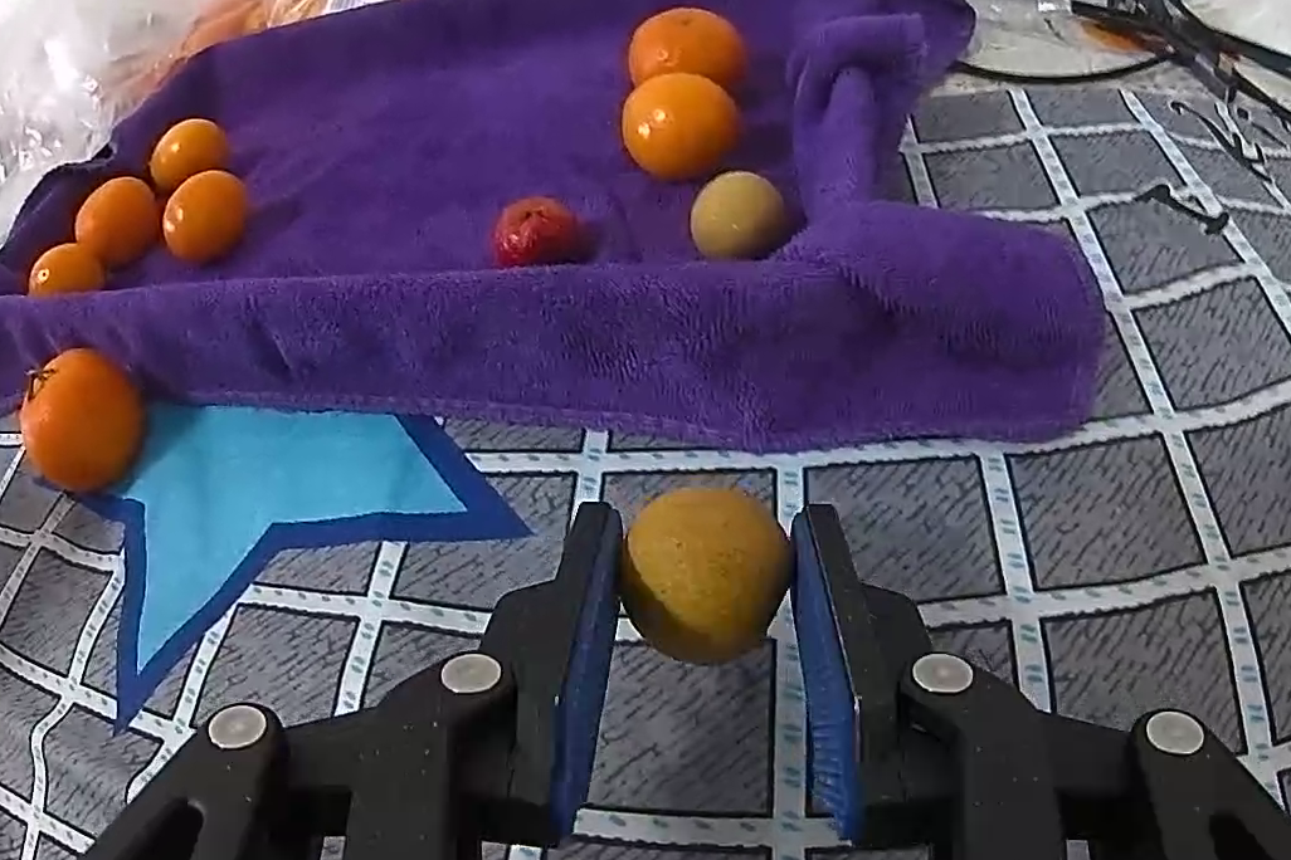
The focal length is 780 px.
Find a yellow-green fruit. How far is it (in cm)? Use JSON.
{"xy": [740, 216], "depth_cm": 19.0}
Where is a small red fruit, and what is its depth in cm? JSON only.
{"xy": [536, 231], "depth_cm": 19.6}
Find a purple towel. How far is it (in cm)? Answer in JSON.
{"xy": [439, 331], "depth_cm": 16.4}
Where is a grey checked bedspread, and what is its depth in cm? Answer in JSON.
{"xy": [1195, 480], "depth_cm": 13.7}
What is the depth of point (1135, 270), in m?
0.183
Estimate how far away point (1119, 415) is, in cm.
15.3
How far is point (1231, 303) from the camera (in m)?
0.161
